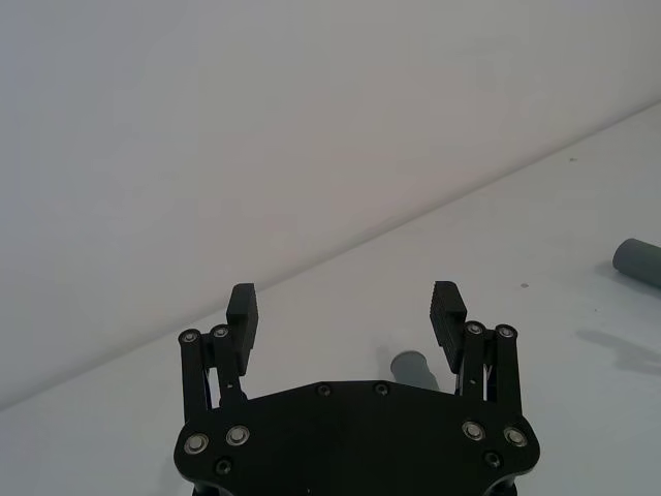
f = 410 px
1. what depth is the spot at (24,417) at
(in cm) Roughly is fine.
Looks like 29 cm.
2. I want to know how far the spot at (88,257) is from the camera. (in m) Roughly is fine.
Around 0.30 m.
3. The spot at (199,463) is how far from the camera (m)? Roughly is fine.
It's roughly 0.10 m from the lens.
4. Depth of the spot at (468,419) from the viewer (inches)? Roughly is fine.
The spot at (468,419) sits about 4 in away.
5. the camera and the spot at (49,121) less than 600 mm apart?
yes
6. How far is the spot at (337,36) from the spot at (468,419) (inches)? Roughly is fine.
It comes to 13 in.
